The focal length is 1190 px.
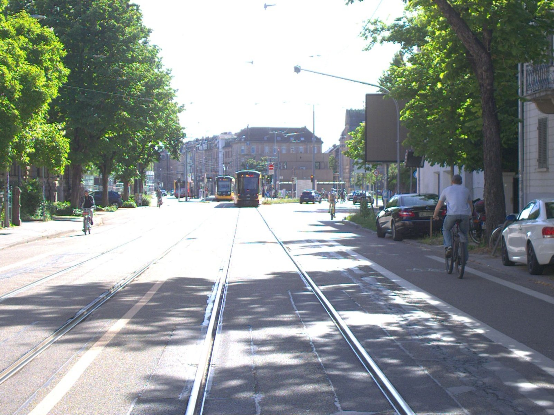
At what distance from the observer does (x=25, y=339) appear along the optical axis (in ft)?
39.5

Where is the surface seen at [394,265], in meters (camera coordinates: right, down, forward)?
(2.39, 1.17, 24.20)

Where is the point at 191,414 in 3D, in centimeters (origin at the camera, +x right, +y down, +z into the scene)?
(-59, 141, 810)

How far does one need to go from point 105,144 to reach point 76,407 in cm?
6452

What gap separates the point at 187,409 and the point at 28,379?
5.76 feet

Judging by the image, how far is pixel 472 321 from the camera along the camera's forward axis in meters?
14.1

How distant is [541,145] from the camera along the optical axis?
136ft

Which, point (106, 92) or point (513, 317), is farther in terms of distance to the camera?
point (106, 92)

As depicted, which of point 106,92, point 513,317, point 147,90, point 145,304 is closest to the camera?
point 513,317

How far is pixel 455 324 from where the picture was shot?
1368cm

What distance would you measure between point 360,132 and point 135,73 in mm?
16125

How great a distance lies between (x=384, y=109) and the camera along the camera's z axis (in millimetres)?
53271

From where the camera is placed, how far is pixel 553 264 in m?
20.7

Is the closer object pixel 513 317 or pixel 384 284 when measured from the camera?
pixel 513 317

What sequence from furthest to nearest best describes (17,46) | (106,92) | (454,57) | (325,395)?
(106,92) → (17,46) → (454,57) → (325,395)

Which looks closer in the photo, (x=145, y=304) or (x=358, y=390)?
(x=358, y=390)

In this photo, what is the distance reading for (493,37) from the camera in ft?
92.7

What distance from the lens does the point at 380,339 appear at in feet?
40.1

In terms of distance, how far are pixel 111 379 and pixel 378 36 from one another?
36659 millimetres

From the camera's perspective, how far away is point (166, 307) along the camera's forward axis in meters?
15.1

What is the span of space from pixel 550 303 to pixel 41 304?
6.96 meters

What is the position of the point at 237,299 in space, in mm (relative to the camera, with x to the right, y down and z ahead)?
(-553, 1273, 16466)

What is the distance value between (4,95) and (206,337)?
30.7 meters
